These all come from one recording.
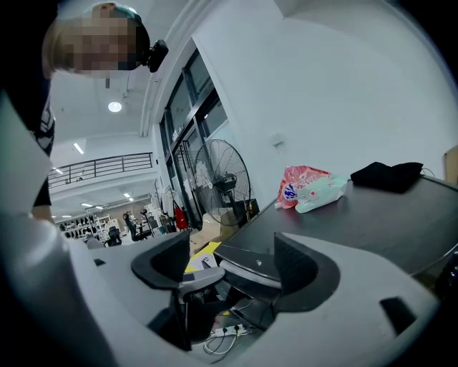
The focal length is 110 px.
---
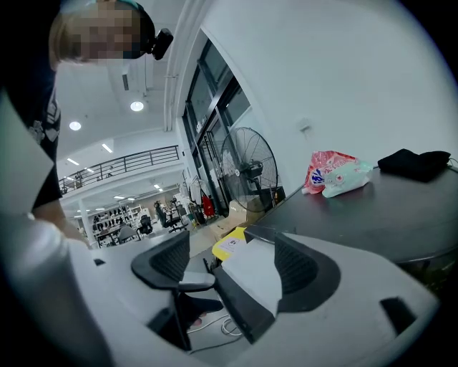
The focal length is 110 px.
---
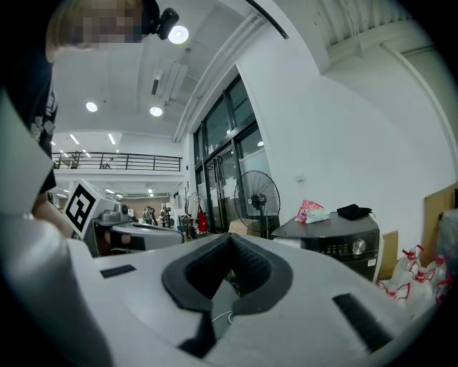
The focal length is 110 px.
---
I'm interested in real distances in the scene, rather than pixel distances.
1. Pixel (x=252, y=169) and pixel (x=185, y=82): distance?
3902 mm
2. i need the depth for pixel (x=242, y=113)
2516 mm
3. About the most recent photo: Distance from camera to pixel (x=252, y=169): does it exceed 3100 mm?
nope
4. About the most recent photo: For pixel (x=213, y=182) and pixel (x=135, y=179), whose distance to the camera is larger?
pixel (x=135, y=179)
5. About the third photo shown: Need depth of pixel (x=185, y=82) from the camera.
2917 mm
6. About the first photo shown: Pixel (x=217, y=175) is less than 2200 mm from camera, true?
yep
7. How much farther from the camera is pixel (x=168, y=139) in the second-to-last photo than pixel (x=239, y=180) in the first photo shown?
3724 mm
